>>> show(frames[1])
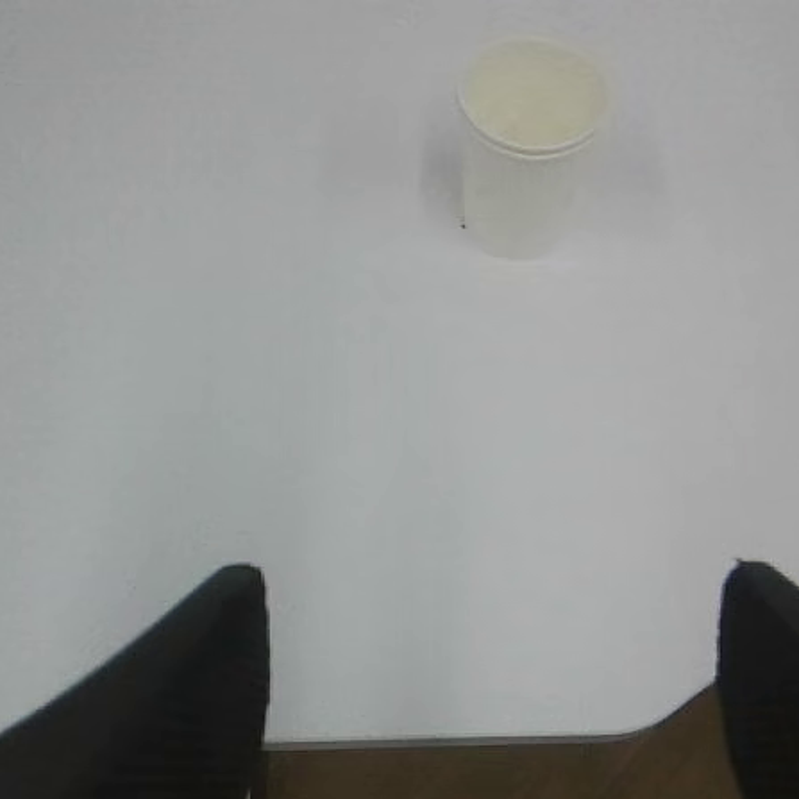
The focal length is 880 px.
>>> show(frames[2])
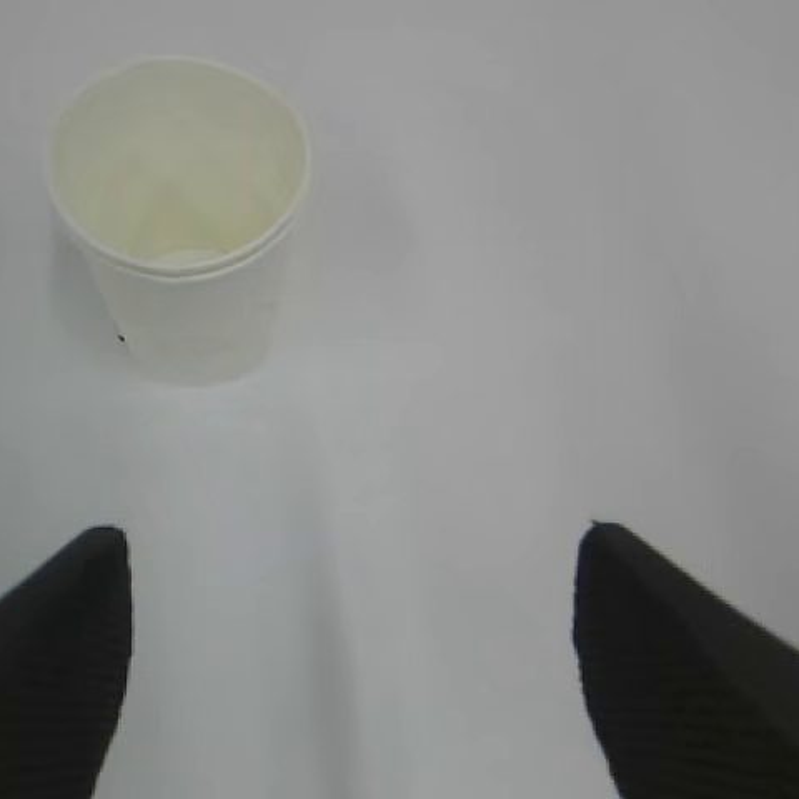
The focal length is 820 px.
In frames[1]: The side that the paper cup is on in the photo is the right.
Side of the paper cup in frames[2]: left.
